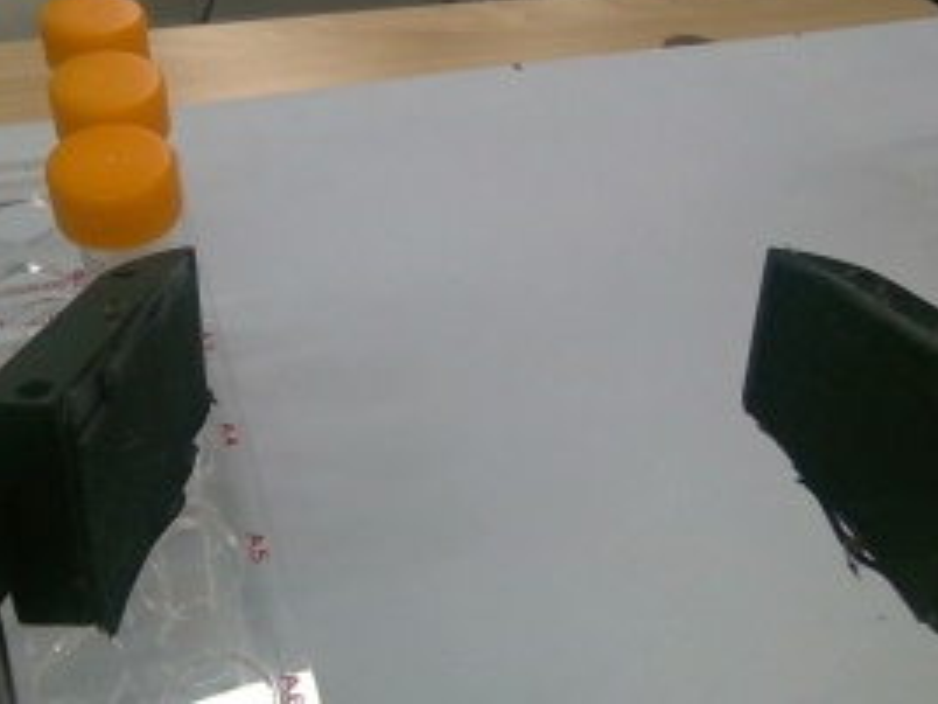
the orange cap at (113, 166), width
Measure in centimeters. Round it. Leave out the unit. 2
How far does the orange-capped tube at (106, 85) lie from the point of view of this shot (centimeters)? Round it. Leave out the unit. 14
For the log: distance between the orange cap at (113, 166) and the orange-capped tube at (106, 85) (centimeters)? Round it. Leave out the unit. 2
